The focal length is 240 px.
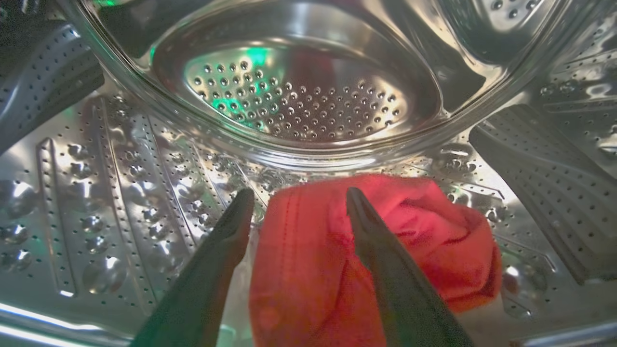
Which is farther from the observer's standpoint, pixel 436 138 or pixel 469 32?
pixel 436 138

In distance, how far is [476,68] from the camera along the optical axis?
25.3 centimetres

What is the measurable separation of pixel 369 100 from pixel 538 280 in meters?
0.232

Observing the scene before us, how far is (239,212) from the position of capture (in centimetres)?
8.8

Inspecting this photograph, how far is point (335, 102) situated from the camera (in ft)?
0.992

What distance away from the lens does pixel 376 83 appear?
0.283 m

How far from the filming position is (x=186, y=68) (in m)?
0.273

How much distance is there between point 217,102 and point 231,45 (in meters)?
0.074

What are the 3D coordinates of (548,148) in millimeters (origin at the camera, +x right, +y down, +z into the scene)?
(193, -16, 181)

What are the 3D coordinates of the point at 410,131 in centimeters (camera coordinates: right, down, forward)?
(13.6, -4.8, 30.9)

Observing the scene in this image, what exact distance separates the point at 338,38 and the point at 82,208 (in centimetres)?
27.3

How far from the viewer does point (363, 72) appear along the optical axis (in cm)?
27.6

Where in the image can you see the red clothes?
[308, 269]

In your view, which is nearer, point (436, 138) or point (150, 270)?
point (150, 270)

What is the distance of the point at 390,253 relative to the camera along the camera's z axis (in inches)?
2.78

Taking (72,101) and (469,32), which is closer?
(72,101)

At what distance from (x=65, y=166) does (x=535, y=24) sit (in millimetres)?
430

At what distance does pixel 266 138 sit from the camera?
0.335m
